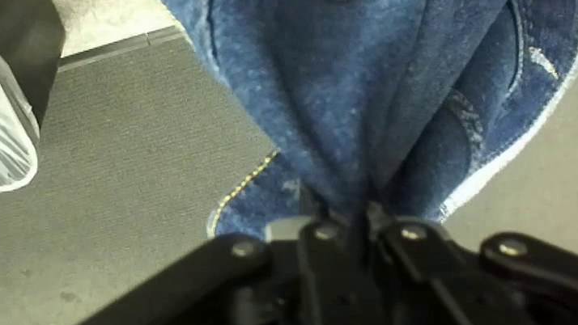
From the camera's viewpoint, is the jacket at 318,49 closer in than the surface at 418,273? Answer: No
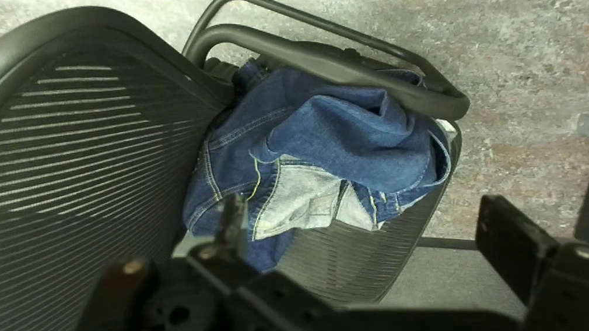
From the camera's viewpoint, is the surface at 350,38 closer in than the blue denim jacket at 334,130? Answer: No
